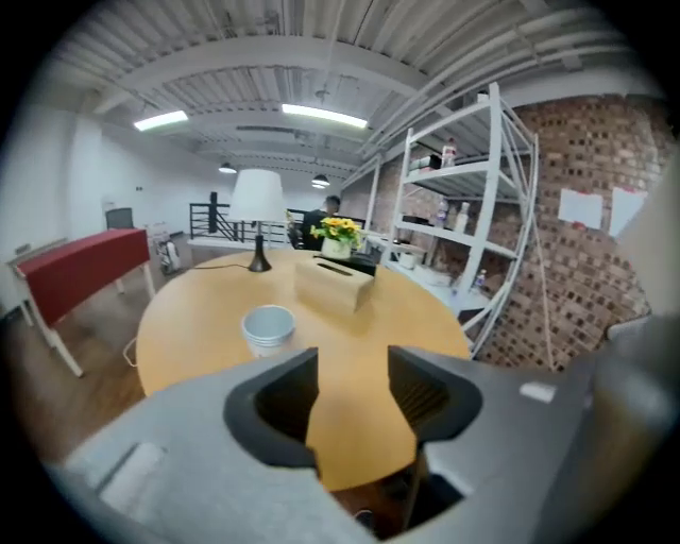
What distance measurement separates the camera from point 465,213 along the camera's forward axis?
80.1 centimetres

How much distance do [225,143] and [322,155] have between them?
2.501m

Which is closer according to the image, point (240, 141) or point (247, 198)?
point (247, 198)

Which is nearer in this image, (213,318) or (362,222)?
(213,318)

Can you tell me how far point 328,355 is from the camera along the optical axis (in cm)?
26.7

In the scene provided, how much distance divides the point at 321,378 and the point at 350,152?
4.518 metres

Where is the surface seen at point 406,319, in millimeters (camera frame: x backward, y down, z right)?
(-417, 137, 170)

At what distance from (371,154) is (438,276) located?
324.5 centimetres

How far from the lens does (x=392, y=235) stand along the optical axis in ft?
4.877

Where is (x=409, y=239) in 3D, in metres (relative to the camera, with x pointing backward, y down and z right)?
(-2.090, -0.422, 0.889)

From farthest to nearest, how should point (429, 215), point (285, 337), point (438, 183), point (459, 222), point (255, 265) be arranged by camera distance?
point (429, 215), point (438, 183), point (459, 222), point (255, 265), point (285, 337)

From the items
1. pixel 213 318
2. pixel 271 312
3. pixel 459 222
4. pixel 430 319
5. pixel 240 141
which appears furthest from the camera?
pixel 240 141

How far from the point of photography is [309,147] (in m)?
3.380

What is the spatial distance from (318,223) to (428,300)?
1.259 m

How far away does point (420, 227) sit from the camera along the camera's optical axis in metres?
1.070

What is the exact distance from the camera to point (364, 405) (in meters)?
0.186

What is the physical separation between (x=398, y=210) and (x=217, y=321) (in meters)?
1.508

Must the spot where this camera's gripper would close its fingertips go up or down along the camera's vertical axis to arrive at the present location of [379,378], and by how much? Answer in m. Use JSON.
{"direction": "down", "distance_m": 0.128}

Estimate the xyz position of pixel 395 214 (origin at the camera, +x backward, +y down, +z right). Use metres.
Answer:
(-1.417, -0.528, 0.477)

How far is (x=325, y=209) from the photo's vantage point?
1603 millimetres

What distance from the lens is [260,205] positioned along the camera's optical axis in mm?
463

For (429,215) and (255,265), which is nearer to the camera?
(255,265)

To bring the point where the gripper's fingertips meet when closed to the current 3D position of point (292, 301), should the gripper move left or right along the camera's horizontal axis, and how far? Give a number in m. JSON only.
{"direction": "left", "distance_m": 0.148}

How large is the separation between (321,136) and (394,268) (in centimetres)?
328.8

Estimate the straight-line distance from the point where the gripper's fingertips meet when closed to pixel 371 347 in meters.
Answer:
0.222

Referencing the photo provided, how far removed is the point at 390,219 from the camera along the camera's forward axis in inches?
102.65

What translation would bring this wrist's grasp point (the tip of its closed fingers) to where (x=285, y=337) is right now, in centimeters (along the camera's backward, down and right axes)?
(-9.0, 3.8, -8.9)
